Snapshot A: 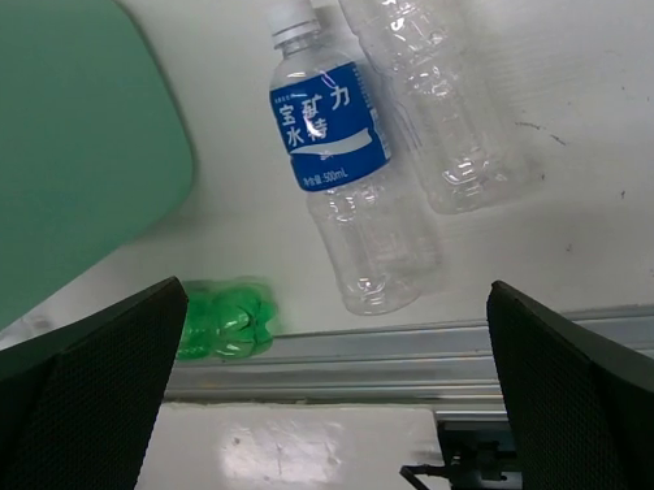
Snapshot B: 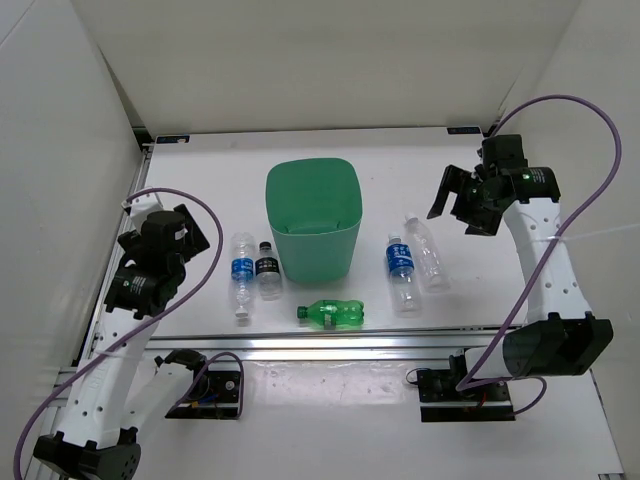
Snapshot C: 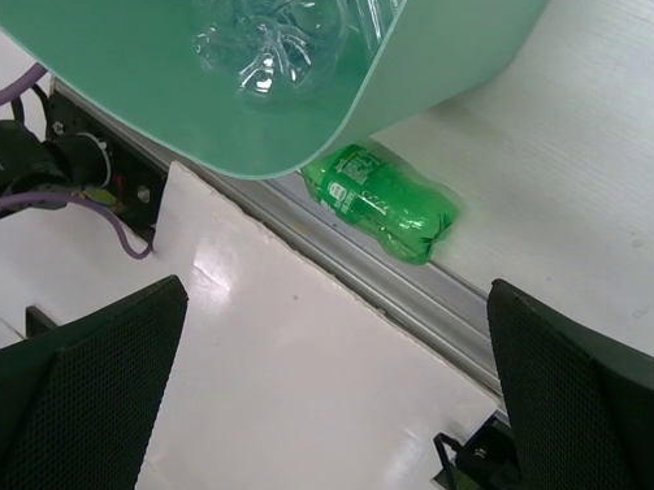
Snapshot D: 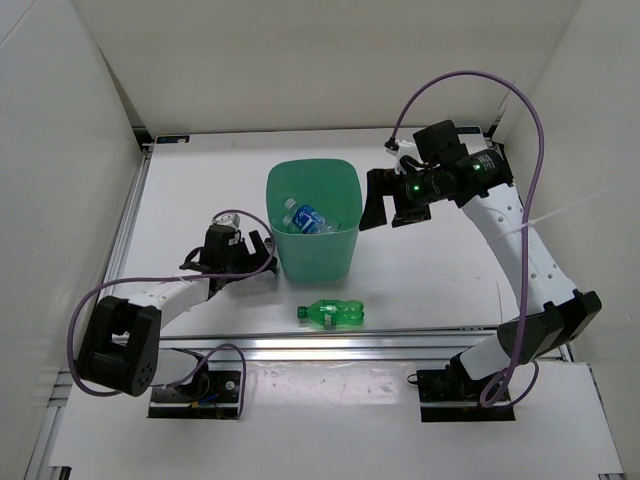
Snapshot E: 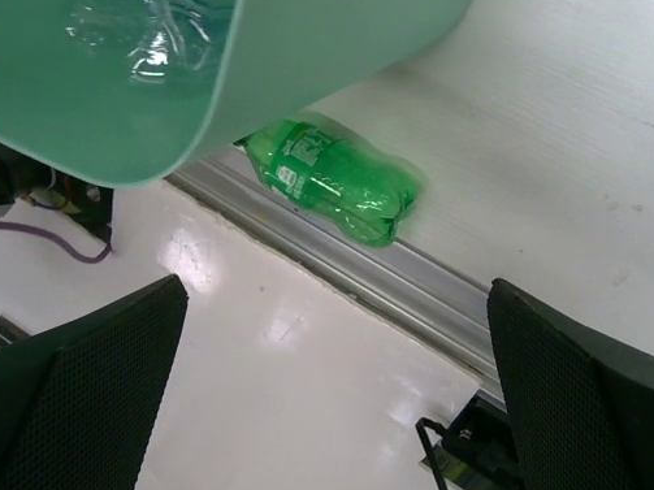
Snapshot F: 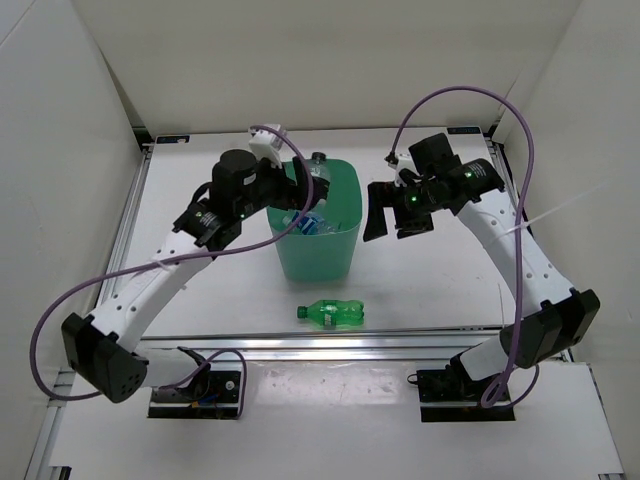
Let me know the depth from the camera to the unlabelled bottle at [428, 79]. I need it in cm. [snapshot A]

32.8

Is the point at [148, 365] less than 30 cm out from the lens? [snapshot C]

yes

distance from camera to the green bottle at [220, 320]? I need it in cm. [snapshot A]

42.0

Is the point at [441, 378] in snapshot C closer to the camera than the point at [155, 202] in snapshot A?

no

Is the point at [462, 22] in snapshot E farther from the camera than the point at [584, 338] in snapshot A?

yes

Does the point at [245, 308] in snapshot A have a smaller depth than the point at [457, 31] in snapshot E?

no

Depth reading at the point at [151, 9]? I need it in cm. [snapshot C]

25.7

